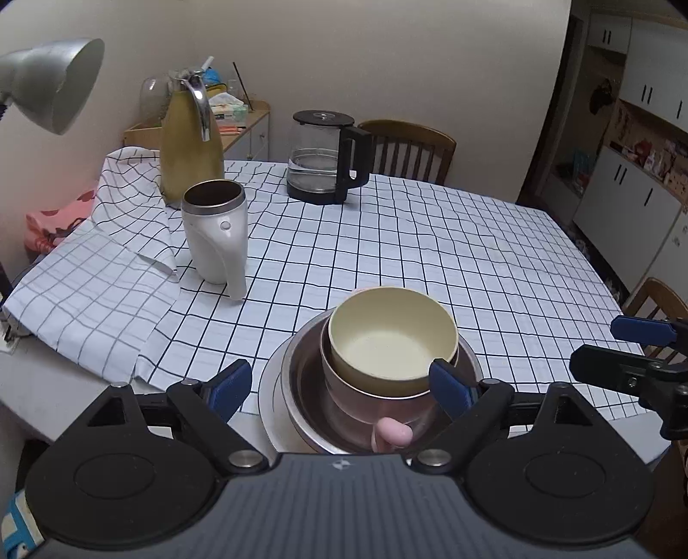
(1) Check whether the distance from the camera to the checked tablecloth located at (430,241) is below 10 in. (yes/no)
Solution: no
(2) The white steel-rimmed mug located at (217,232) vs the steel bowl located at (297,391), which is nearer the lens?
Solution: steel bowl
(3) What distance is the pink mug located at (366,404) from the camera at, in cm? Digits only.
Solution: 24
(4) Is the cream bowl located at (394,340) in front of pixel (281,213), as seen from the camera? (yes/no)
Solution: yes
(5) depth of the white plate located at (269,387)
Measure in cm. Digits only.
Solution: 32
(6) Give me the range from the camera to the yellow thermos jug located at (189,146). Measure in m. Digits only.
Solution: 0.52
